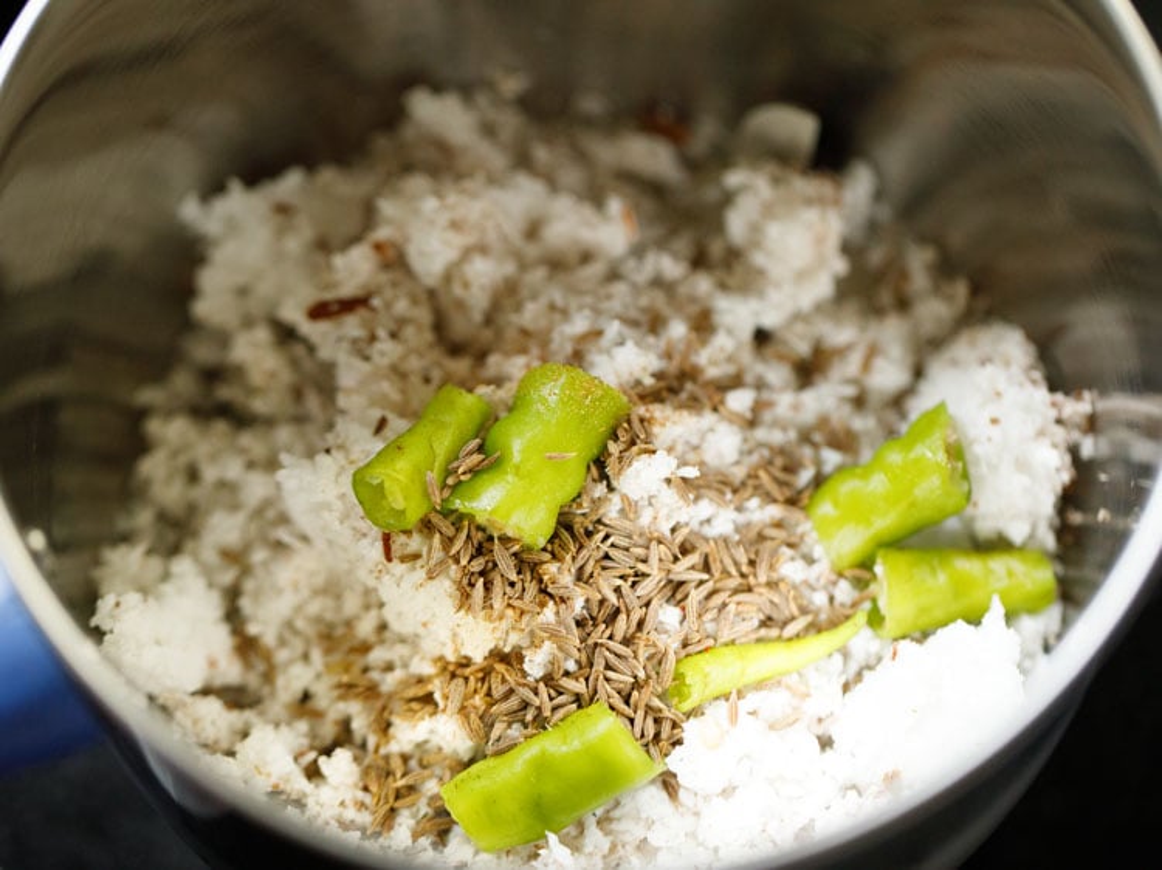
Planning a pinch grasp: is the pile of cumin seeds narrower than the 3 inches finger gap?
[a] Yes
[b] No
[a] Yes
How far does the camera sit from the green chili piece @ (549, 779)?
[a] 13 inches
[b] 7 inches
[b] 7 inches
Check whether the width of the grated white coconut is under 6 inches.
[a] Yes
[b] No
[a] Yes
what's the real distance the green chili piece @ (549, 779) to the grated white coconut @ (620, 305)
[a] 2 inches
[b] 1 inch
[a] 2 inches
